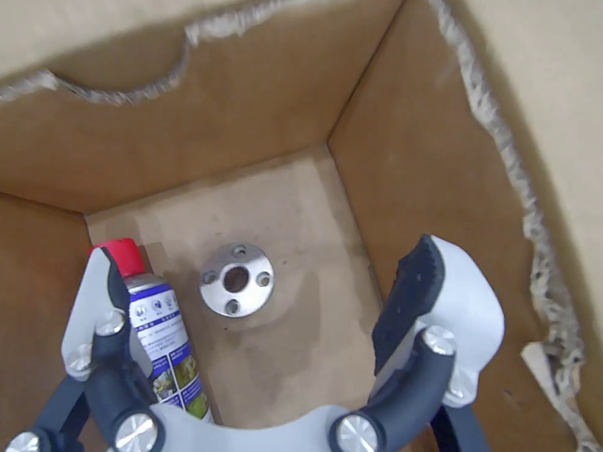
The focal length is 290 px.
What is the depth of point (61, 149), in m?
0.136
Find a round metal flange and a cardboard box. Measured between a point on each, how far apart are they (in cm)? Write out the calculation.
Round metal flange: at (238, 275), depth ≈ 23.4 cm
Cardboard box: at (325, 119), depth ≈ 19.1 cm
Offset across the image ≈ 12.4 cm
Depth offset = 23.4 - 19.1 = 4.3 cm
Total distance = sqrt(offset across the image^2 + depth offset^2) = sqrt(12.4^2 + 4.3^2) = 13.1 cm
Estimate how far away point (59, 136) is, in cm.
12.7
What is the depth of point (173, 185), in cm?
22.9
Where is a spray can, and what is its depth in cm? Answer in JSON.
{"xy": [155, 314], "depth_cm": 18.0}
